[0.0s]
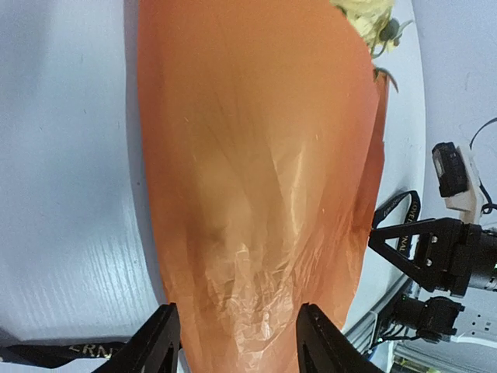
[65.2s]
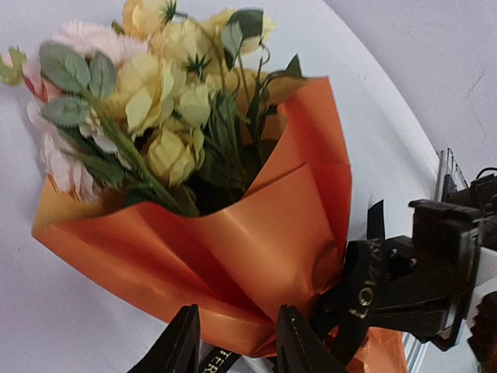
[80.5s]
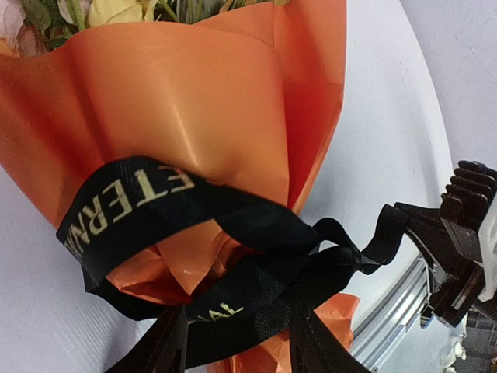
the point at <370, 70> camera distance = 30.2 cm
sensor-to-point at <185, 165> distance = 9.0 cm
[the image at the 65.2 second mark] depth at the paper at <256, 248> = 12.2 cm
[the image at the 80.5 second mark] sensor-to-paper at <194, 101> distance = 8.7 cm
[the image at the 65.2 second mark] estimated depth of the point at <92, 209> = 16.2 cm
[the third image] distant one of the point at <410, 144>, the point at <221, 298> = The point at <410, 144>
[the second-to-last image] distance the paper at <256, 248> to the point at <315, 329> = 6.2 cm
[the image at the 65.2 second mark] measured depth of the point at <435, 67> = 46.8 cm
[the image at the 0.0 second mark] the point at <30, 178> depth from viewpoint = 10.3 cm
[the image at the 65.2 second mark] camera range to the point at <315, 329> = 12.9 cm
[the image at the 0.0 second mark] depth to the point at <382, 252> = 21.6 cm
